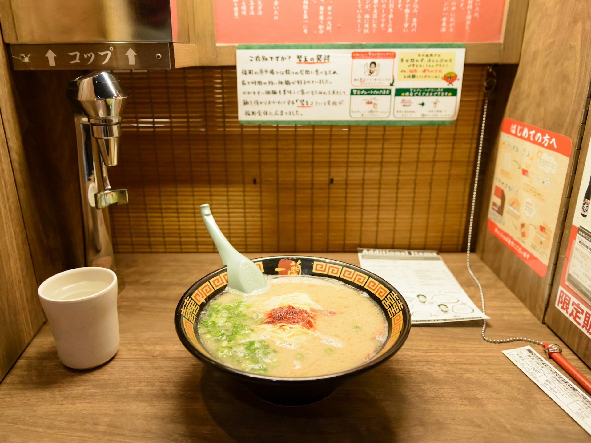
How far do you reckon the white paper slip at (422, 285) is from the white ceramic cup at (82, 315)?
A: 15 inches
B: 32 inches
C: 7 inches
A
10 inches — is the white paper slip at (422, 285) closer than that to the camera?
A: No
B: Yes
A
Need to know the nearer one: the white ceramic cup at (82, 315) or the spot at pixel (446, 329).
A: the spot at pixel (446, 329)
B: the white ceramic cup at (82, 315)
B
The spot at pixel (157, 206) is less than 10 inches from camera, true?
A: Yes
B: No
B
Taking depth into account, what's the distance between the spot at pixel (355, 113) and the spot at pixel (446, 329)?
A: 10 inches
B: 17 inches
A
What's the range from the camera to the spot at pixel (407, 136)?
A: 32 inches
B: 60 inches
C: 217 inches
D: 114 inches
A
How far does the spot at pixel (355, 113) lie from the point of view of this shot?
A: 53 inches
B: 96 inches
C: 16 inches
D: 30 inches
D
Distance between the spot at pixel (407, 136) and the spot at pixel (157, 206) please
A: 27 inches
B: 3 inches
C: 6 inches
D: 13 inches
D
